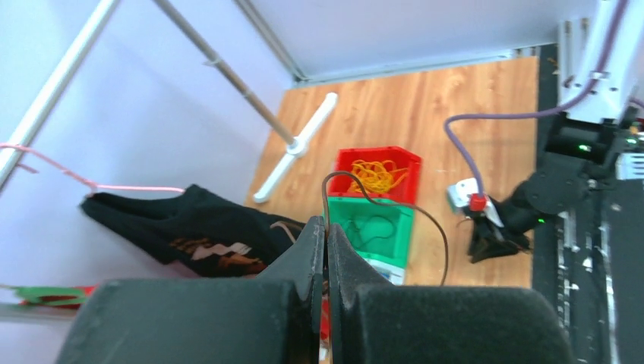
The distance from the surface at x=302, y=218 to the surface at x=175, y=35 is 51.5 centimetres.
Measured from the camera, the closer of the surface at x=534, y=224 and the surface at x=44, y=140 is the surface at x=534, y=224.
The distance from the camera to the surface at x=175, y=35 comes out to 73.7 centimetres.
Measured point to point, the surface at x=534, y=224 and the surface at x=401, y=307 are 48.8 centimetres apart.
